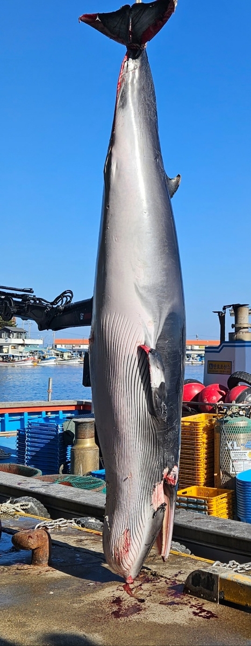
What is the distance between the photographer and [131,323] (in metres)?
3.24

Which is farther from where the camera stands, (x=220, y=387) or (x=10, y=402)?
(x=10, y=402)

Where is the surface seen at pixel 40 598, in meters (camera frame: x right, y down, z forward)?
(-0.58, 1.85, 3.85)

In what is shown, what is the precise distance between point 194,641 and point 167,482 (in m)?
0.88

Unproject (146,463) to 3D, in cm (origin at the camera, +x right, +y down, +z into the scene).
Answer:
(12, 81, 328)

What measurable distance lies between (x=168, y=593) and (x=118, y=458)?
1342 millimetres

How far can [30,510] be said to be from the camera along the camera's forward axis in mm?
6109

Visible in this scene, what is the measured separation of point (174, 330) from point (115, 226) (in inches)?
27.7

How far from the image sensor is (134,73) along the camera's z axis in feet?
11.7

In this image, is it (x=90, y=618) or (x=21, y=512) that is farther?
(x=21, y=512)

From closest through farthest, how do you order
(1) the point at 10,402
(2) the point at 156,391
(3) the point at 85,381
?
(2) the point at 156,391, (3) the point at 85,381, (1) the point at 10,402

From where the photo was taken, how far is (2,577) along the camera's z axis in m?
4.28

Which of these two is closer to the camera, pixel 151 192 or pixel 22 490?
pixel 151 192

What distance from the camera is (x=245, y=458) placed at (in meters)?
8.04

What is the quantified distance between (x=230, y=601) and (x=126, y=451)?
1.37 m

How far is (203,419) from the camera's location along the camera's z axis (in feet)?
28.6

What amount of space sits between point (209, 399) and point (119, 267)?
25.1 feet

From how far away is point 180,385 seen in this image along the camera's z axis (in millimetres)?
3449

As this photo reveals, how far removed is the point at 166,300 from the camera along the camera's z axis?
3.38 metres

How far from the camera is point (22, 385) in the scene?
56.8m

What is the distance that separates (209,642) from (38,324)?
9724 millimetres

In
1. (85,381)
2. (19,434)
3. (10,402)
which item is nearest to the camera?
(85,381)

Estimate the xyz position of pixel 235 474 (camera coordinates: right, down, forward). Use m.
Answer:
(1.53, 2.11, 7.96)
